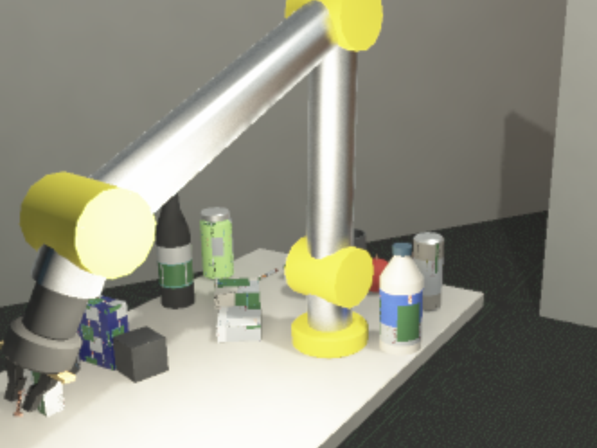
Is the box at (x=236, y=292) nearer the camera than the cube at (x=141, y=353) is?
No.
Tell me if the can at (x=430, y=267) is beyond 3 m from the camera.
No.
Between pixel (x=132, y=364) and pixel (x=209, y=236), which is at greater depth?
pixel (x=209, y=236)
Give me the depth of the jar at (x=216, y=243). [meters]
1.54
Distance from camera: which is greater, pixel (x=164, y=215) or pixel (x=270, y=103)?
pixel (x=164, y=215)
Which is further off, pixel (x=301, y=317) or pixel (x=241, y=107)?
pixel (x=301, y=317)
